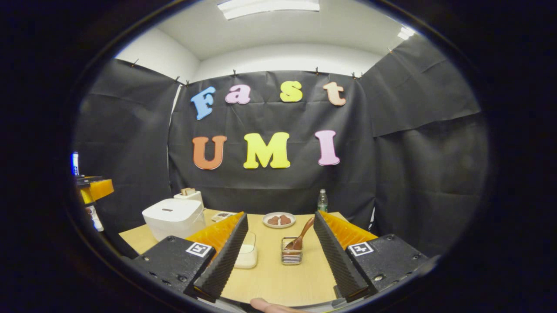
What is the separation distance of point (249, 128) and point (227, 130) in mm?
187

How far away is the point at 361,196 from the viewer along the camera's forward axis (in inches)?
36.63

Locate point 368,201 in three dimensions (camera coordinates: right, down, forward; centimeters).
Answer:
(73.8, 39.6, 92.2)

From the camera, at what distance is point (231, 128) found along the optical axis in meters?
1.051

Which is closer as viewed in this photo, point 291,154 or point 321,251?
point 321,251

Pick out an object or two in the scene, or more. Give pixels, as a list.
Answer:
- table [278,278]

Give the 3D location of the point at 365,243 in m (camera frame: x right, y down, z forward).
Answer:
(0.059, 0.065, 0.063)

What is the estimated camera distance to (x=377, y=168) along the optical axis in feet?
3.019

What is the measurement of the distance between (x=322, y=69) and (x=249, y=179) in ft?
4.724

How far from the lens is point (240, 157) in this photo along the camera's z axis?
103.0cm

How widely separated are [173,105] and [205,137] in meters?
0.555

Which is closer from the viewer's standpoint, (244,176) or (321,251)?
(321,251)

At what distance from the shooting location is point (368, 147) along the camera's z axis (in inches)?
37.49

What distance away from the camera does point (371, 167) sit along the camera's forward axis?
3.075 ft

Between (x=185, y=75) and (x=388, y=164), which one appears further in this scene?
(x=185, y=75)

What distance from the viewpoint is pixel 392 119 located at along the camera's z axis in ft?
2.356

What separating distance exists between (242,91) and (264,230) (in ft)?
4.110

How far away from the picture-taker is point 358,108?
100.4cm
